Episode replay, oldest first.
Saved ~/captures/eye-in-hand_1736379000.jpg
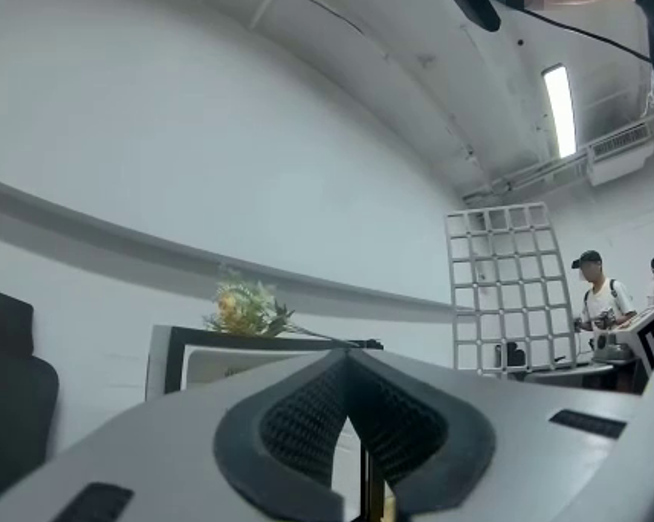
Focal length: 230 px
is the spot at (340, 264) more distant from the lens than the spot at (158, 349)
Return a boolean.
True
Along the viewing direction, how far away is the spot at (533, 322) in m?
Roughly 2.28 m
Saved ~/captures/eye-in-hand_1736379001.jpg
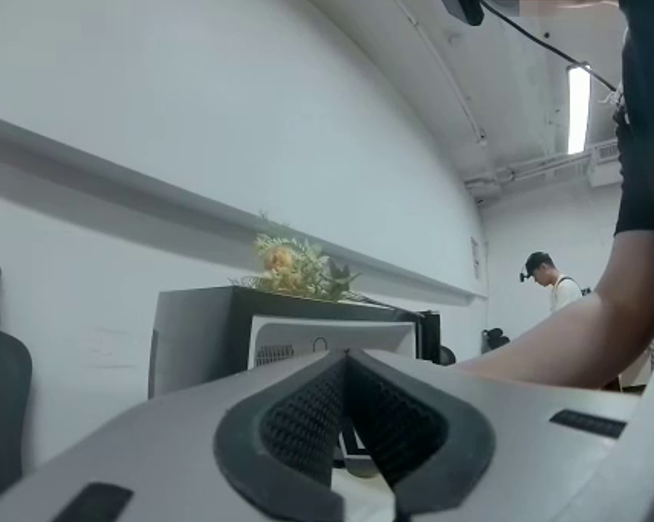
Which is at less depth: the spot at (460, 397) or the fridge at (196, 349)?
The spot at (460, 397)
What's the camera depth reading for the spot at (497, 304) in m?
Roughly 2.69 m
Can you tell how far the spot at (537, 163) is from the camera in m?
Roughly 2.10 m
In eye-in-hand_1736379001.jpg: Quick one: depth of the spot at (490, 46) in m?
Roughly 1.14 m
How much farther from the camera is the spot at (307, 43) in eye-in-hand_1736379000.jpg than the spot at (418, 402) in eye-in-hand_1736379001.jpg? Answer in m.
1.20 m
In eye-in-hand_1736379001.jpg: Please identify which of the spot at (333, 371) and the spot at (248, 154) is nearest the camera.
The spot at (333, 371)
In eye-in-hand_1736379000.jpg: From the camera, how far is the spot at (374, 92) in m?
Roughly 1.61 m
